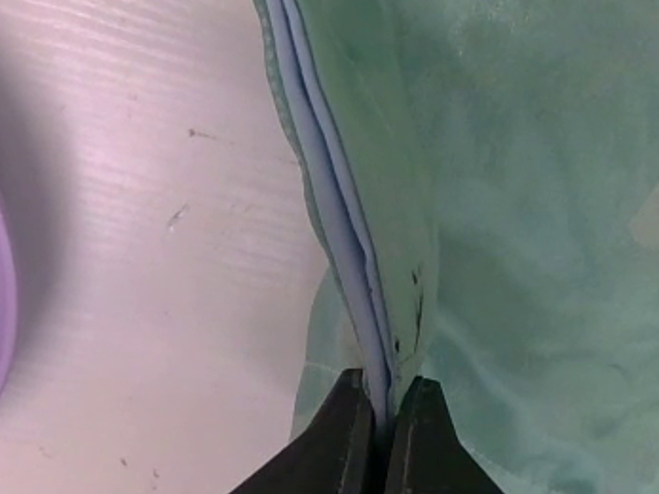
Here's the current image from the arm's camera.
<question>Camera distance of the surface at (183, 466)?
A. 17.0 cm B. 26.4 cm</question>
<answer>B.</answer>
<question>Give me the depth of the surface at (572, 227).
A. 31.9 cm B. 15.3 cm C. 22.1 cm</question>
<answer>C.</answer>
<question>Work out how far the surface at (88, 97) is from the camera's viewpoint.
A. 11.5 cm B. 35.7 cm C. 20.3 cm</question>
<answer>C.</answer>
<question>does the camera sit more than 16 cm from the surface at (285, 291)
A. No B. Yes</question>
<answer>B.</answer>
